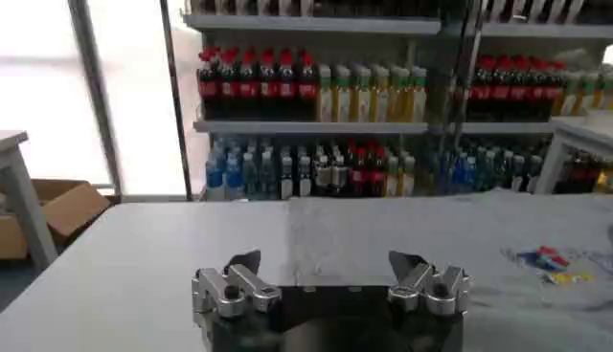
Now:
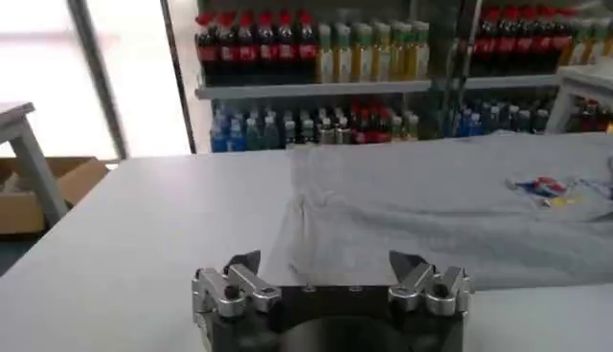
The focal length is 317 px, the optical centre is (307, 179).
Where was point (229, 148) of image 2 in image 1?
[224, 182]
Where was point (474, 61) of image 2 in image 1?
[470, 107]
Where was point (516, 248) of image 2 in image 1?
[522, 336]
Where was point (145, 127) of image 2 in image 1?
[141, 153]
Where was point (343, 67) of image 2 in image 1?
[341, 107]
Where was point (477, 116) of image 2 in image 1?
[472, 159]
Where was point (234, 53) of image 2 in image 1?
[234, 88]
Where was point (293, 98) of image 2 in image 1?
[291, 134]
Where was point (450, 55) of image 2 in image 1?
[447, 101]
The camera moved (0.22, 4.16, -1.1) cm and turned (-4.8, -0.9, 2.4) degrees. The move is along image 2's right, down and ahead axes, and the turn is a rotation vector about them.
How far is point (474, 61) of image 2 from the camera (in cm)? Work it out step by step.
Same point in image 1: (470, 107)
Lens distortion: small
Corrected for the turn = (470, 107) rotated by (4.8, 0.9, -2.4) degrees = (477, 71)
Shift in y = 71 - 61 = 10 px
Pixels from centre = 71 - 179 = -108 px
Depth = (focal length * move down - pixels from centre * move ahead) / shift = (317 * 4.16 - (-108) * (-1.1)) / 10 = (1318.72 - 118.8) / 10 = 1199.92 / 10 = 120.0 cm
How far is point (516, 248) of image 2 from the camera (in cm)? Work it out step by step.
Same point in image 1: (522, 336)
Lens distortion: small
Corrected for the turn = (522, 336) rotated by (4.8, 0.9, -2.4) degrees = (527, 297)
Shift in y = 297 - 248 = 49 px
Pixels from centre = 297 - 179 = 118 px
Depth = (focal length * move down - pixels from centre * move ahead) / shift = (317 * 4.16 - 118 * (-1.1)) / 49 = (1318.72 - (-129.8)) / 49 = 1448.52 / 49 = 29.6 cm
